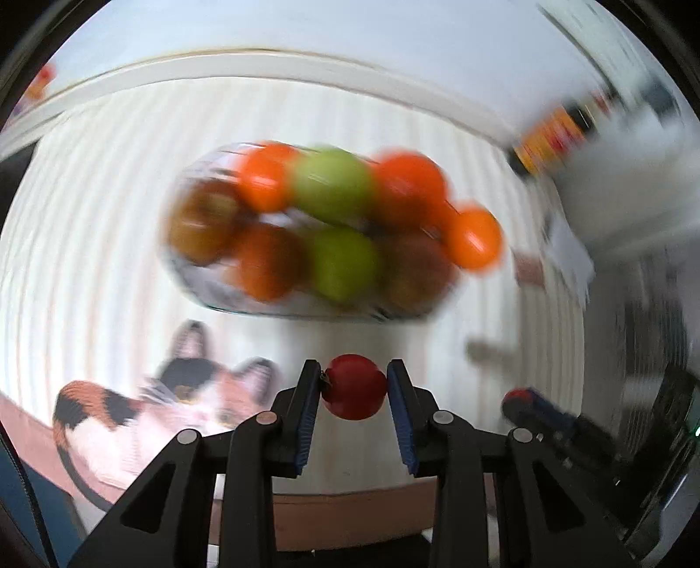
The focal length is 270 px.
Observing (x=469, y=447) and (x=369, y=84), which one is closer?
(x=469, y=447)

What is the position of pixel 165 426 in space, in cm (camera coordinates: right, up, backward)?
(-17.3, -12.0, -18.2)

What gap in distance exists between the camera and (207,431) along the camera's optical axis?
194 millimetres

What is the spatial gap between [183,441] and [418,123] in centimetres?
42.9

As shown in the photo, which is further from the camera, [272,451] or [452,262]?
[452,262]

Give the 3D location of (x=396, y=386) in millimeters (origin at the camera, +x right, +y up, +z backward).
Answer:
(18, -36, -102)

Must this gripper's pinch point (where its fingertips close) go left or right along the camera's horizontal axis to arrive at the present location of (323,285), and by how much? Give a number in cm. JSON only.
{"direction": "left", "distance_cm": 2.0}

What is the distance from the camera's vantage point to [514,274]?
32.7 cm

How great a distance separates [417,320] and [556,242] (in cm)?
31.0

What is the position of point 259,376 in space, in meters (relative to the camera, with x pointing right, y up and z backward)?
(-0.081, -0.070, -0.218)

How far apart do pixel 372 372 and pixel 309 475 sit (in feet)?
0.558

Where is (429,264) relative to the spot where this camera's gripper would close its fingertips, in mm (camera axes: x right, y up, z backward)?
(63, 61, -78)

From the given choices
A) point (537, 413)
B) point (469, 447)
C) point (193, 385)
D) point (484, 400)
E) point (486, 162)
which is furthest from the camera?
point (486, 162)

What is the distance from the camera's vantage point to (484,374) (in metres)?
0.286

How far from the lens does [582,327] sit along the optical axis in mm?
376

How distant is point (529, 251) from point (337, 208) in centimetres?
33.2

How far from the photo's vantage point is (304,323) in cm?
23.6

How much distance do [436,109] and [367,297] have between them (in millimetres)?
316

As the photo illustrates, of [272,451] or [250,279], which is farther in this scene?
[250,279]

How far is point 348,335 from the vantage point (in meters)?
0.247

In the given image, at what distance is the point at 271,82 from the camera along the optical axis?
0.271 meters

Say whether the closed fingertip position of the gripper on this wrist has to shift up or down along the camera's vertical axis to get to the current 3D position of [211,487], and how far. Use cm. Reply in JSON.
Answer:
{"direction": "down", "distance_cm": 2.4}

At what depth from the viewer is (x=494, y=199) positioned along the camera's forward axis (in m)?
0.343

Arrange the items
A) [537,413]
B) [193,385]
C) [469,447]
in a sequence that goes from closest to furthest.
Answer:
[469,447] < [537,413] < [193,385]

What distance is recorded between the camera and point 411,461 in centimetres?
6.8

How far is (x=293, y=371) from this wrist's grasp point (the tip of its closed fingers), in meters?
0.114

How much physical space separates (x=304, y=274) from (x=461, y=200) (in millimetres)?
248
